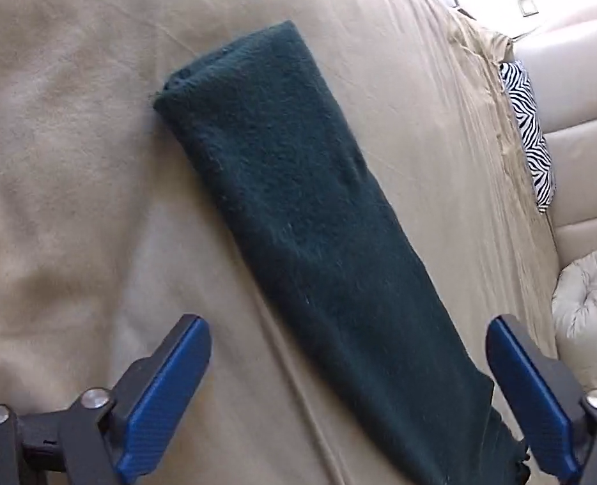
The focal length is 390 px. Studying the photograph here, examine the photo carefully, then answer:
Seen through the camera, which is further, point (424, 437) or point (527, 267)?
point (527, 267)

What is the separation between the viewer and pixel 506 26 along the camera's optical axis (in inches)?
62.13

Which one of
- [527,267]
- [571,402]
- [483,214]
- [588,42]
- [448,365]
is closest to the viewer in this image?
[571,402]

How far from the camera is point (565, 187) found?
159.1 cm

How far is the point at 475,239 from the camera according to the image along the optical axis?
0.43m

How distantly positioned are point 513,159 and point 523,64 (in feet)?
2.89

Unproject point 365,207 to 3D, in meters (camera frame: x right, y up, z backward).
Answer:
(0.036, 0.019, -0.210)

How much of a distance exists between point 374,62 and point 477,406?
1.057 feet

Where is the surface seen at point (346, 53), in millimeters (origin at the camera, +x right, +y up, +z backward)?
(30, 124, -236)

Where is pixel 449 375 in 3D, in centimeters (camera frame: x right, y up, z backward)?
(11.4, -10.6, -27.7)

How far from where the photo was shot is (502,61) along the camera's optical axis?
51.62 inches

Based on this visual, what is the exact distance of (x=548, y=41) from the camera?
4.586ft

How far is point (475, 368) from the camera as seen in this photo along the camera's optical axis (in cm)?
33.4

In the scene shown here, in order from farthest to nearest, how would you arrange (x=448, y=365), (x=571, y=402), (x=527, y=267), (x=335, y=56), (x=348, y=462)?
(x=527, y=267)
(x=448, y=365)
(x=335, y=56)
(x=348, y=462)
(x=571, y=402)

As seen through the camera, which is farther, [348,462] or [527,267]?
[527,267]

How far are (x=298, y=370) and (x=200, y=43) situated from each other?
14.2 centimetres

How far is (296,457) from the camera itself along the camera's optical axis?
0.15 metres

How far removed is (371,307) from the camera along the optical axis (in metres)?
0.20

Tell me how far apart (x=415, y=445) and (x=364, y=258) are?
0.420 feet

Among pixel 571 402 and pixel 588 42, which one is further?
pixel 588 42

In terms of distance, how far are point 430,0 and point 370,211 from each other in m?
0.48

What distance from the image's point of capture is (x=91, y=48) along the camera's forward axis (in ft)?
0.35
